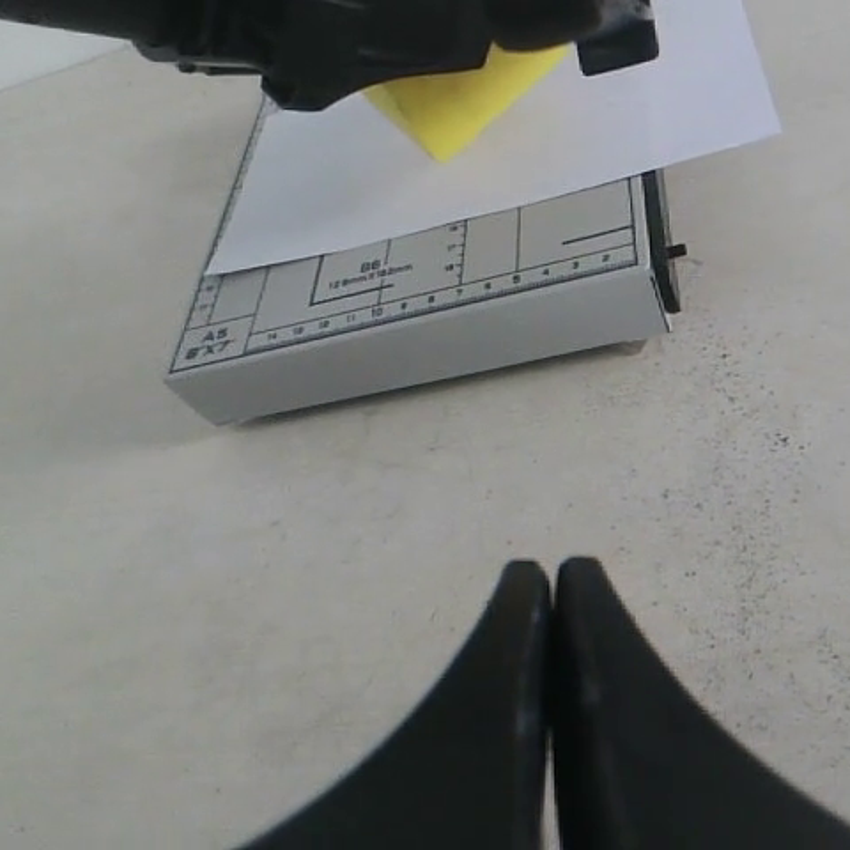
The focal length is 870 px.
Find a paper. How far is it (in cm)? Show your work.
Location: (337, 181)
Edges: (238, 201), (756, 57)
Size in pixels = √((756 − 238)² + (201 − 57)²) = 538 px
Real size ≈ 21.3 cm
Distance from the camera = focal length × real size ÷ size in pixels = 870 × 21.3 ÷ 538 = 34.4 cm
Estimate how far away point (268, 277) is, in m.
0.33
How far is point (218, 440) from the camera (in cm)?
33.8
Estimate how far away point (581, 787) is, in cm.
7.4
